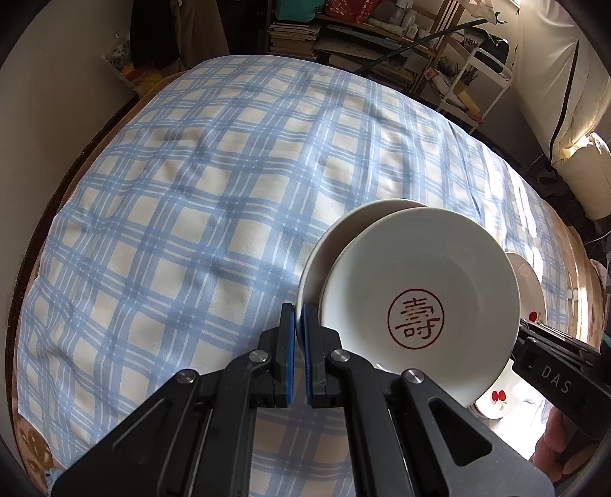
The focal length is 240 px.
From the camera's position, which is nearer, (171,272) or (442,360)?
(442,360)

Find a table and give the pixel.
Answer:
[83,220]

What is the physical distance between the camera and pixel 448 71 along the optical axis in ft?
2.066

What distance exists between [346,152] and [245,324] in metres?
0.200

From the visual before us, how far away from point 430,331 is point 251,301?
130mm

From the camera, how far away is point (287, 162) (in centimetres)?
21.5

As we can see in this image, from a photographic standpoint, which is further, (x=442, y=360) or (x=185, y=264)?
(x=185, y=264)

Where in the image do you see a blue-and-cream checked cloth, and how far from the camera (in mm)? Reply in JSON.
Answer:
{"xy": [199, 214], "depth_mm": 191}

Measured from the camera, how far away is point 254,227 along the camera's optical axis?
0.624ft

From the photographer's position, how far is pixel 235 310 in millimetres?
168

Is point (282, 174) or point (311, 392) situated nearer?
point (311, 392)

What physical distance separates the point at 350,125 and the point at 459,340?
0.871 feet

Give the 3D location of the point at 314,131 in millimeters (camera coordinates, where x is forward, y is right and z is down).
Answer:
(245, 13, -133)

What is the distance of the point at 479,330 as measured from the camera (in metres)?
0.114

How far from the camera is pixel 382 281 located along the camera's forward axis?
0.135m

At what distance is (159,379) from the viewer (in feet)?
0.444

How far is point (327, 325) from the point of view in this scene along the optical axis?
11.3 centimetres

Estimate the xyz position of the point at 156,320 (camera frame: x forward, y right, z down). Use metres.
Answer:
(0.153, -0.114, 0.056)

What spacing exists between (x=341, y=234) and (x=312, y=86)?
291mm
